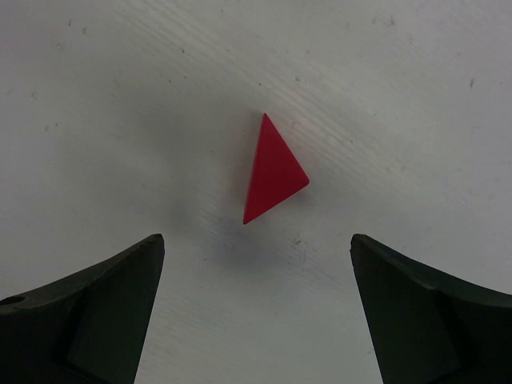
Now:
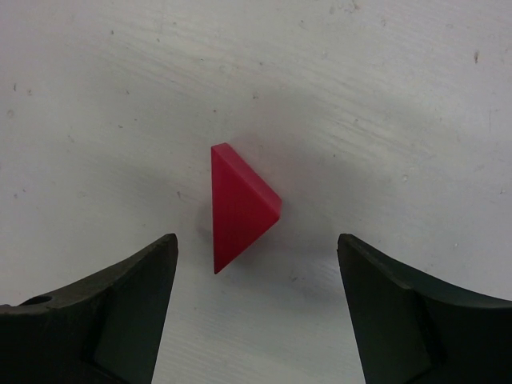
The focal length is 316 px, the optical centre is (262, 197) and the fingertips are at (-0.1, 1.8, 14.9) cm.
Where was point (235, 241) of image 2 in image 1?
[265, 199]
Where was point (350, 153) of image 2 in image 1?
[364, 141]
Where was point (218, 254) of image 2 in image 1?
[248, 207]
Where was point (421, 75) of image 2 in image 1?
[430, 89]
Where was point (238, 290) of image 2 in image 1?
[247, 244]
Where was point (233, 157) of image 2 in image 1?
[274, 127]
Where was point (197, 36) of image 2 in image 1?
[257, 16]
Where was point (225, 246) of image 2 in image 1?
[256, 201]
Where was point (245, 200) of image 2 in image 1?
[282, 164]
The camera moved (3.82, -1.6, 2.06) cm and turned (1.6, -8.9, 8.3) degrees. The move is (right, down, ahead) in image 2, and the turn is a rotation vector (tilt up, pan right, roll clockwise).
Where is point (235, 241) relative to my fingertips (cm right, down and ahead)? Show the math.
Same point in image 1: (265, 199)
Lens distortion: small
Without the rotation = (265, 199) rotated by (-1.6, 8.9, -8.3) degrees = (315, 204)
Parallax in x = 315 - 235 = 80 px
Pixels from centre = 315 - 262 = 53 px
Depth = (focal length * move right - pixels from centre * move ahead) / parallax = (316 * 3.82 - 53 * 2.06) / 80 = (1207.12 - 109.18) / 80 = 1097.94 / 80 = 13.7 cm
Right of the camera = (x - centre x) * depth / focal length = (235 - 262) * 13.7 / 316 = -1.2 cm
Down from the camera = (y - centre y) * depth / focal length = (241 - 197) * 13.7 / 316 = 1.9 cm
From the fingertips = (right, down, depth) - fingertips = (-1.2, 1.9, 13.7) - (-0.1, 1.8, 14.9) = (-1.1, 0.1, -1.2) cm
Between the fingers? yes
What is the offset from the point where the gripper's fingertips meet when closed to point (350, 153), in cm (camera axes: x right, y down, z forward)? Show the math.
Same point in image 1: (364, 141)
Lens distortion: small
Without the rotation = (364, 141) rotated by (-1.6, 8.9, -8.3) degrees = (411, 128)
Parallax in x = 411 - 350 = 61 px
Pixels from centre = 411 - 262 = 149 px
Depth = (focal length * move right - pixels from centre * move ahead) / parallax = (316 * 3.82 - 149 * 2.06) / 61 = (1207.12 - 306.94) / 61 = 900.18 / 61 = 14.8 cm
Right of the camera = (x - centre x) * depth / focal length = (350 - 262) * 14.8 / 316 = 4.1 cm
Down from the camera = (y - centre y) * depth / focal length = (153 - 197) * 14.8 / 316 = -2.1 cm
From the fingertips = (right, down, depth) - fingertips = (4.1, -2.1, 14.8) - (-0.1, 1.8, 14.9) = (4.2, -3.9, -0.1) cm
Between the fingers? no
